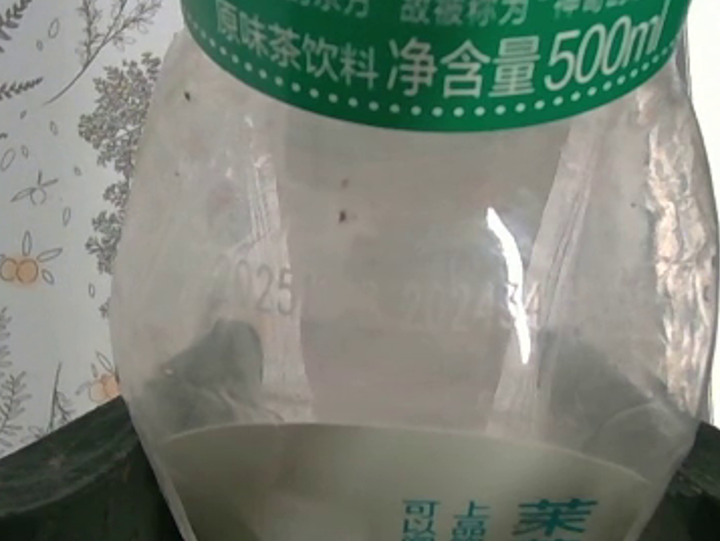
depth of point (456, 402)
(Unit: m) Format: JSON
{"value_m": 0.063}
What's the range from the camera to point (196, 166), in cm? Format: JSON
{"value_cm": 6.9}
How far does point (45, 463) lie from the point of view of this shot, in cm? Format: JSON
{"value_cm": 8.5}
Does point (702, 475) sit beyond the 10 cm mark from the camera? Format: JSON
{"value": false}
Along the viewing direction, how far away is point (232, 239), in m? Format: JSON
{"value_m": 0.067}
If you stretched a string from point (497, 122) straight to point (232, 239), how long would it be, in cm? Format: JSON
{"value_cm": 2.5}
